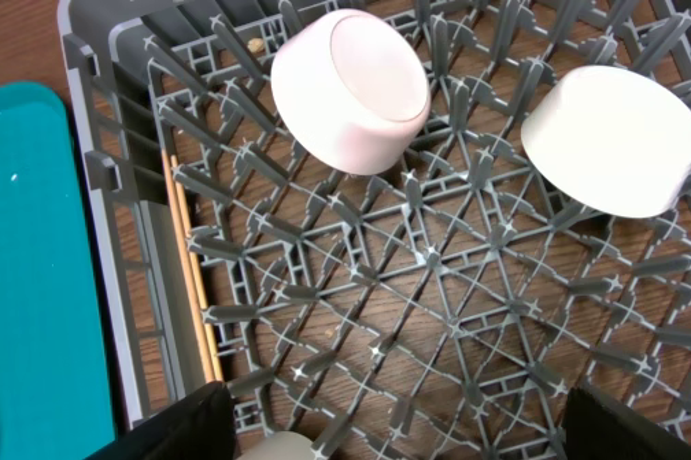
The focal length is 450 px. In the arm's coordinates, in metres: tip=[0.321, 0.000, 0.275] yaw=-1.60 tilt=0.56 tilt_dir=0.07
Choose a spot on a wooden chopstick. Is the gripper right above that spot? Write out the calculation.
Wooden chopstick: at (188, 269)
Where the gripper would land: (422, 328)
Offset right in the picture ~ -0.195 m
Offset up in the picture ~ 0.048 m
Picture right, in the arm's axes = (cos(yaw), sin(yaw)) = (cos(-1.60), sin(-1.60)) = (-0.029, -1.000)
Picture up, in the arm's axes = (-sin(yaw), cos(yaw)) = (1.000, -0.029)
Move = offset right * picture right + offset up * picture up = -0.195 * (-0.029, -1.000) + 0.048 * (1.000, -0.029) = (0.054, 0.194) m
New position = tip + move = (0.321, 0.000) + (0.054, 0.194) = (0.375, 0.194) m
Distance to move = sqrt(0.054**2 + 0.194**2) = 0.201 m
Lined up (within 0.02 m)? 0.201 >= 0.02, so no
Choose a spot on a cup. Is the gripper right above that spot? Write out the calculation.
Cup: at (612, 130)
Where the gripper would land: (422, 328)
Offset right in the picture ~ 0.118 m
Offset up in the picture ~ 0.127 m
Picture right, in the arm's axes = (cos(yaw), sin(yaw)) = (cos(-1.60), sin(-1.60)) = (-0.029, -1.000)
Picture up, in the arm's axes = (-sin(yaw), cos(yaw)) = (1.000, -0.029)
Move = offset right * picture right + offset up * picture up = 0.118 * (-0.029, -1.000) + 0.127 * (1.000, -0.029) = (0.124, -0.122) m
New position = tip + move = (0.321, 0.000) + (0.124, -0.122) = (0.445, -0.122) m
Distance to move = sqrt(0.124**2 + (-0.122)**2) = 0.174 m
Lined up (within 0.02 m)? 0.174 >= 0.02, so no
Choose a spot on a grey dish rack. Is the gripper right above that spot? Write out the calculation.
Grey dish rack: at (139, 41)
Where the gripper would land: (422, 328)
Offset right in the picture ~ -0.246 m
Offset up in the picture ~ 0.247 m
Picture right, in the arm's axes = (cos(yaw), sin(yaw)) = (cos(-1.60), sin(-1.60)) = (-0.029, -1.000)
Picture up, in the arm's axes = (-sin(yaw), cos(yaw)) = (1.000, -0.029)
Move = offset right * picture right + offset up * picture up = -0.246 * (-0.029, -1.000) + 0.247 * (1.000, -0.029) = (0.254, 0.239) m
New position = tip + move = (0.321, 0.000) + (0.254, 0.239) = (0.575, 0.239) m
Distance to move = sqrt(0.254**2 + 0.239**2) = 0.349 m
Lined up (within 0.02 m)? 0.349 >= 0.02, so no
